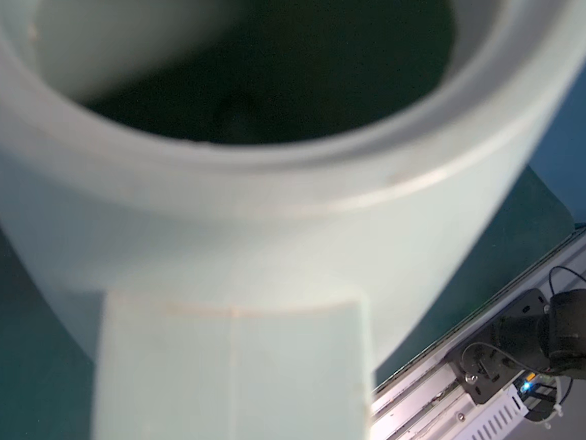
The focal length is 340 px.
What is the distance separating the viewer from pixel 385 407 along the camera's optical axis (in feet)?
1.450

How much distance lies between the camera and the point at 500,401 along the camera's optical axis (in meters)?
0.509

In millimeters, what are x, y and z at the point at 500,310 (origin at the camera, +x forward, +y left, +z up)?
(556, -288, -124)

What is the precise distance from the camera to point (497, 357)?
50.7cm

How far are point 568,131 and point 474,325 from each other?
0.391 m

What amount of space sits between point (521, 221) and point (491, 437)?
0.311 metres

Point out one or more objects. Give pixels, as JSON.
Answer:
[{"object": "can", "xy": [219, 206]}]

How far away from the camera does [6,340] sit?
0.298 meters

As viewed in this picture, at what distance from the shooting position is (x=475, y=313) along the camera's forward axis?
0.538 m

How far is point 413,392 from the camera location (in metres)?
0.462

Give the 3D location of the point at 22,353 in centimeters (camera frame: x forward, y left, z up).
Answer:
(30.1, 27.9, -12.9)

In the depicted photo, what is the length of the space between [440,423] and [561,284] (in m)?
0.305

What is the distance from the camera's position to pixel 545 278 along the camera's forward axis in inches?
23.74

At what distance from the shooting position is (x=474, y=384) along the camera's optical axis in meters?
0.488
